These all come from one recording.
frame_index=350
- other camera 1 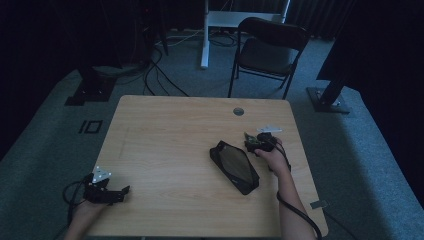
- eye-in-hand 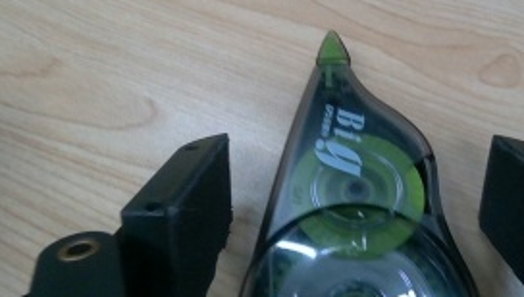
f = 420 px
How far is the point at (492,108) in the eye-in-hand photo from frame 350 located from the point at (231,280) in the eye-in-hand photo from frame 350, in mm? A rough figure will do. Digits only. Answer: 87
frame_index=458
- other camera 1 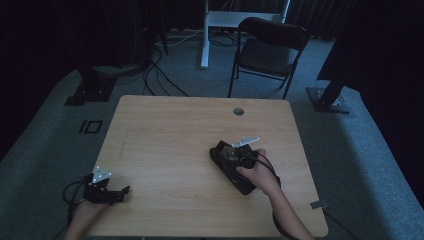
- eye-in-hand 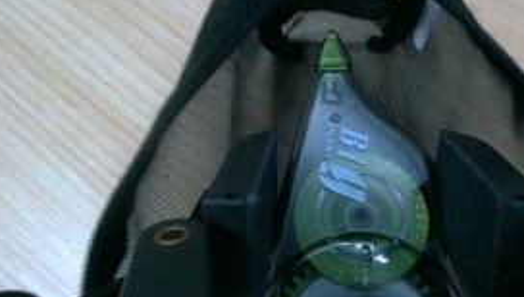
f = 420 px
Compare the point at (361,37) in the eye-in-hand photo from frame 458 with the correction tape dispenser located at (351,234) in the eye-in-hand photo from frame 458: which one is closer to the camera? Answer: correction tape dispenser located at (351,234) in the eye-in-hand photo from frame 458
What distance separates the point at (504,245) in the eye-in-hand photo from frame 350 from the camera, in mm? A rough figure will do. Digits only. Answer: 80
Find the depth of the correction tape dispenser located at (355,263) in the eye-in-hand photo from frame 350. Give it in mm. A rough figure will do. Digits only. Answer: 85
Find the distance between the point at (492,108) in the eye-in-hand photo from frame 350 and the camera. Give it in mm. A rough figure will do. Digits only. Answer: 115
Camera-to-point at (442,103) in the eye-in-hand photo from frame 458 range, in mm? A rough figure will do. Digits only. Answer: 171
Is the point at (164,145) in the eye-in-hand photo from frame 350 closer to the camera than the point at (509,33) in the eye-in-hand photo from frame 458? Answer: yes
